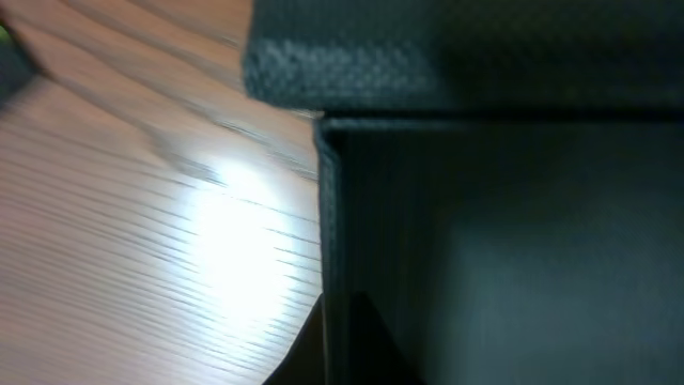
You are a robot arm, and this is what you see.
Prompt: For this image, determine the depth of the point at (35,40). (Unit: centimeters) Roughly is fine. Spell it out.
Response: Eleven centimetres

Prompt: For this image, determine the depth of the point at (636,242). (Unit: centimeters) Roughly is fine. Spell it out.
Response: Twelve centimetres

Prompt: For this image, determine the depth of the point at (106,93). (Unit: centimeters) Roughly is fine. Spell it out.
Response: Twelve centimetres

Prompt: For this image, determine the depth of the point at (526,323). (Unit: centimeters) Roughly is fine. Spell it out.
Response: Thirteen centimetres

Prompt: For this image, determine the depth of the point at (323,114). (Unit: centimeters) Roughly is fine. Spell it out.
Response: Eleven centimetres

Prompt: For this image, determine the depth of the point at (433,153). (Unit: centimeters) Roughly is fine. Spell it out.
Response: Eleven centimetres

